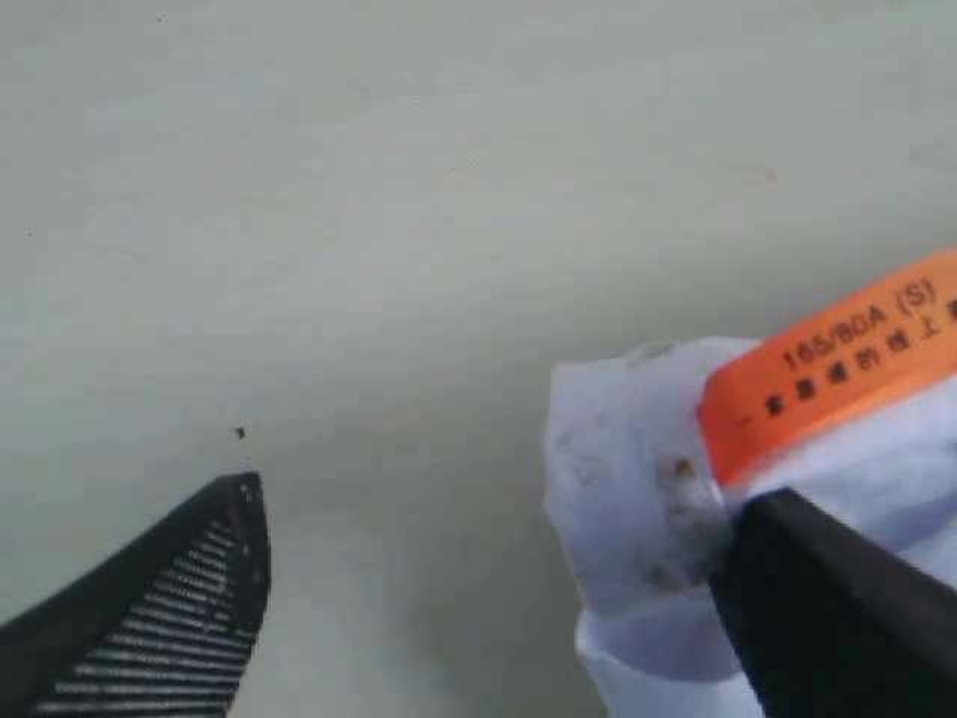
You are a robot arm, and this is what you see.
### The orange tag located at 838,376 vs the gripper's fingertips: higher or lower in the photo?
Higher.

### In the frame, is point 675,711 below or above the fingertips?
Below.

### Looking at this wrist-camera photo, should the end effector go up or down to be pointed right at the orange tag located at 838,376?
Up.

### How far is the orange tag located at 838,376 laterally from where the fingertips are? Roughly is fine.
Right 0.04 metres.

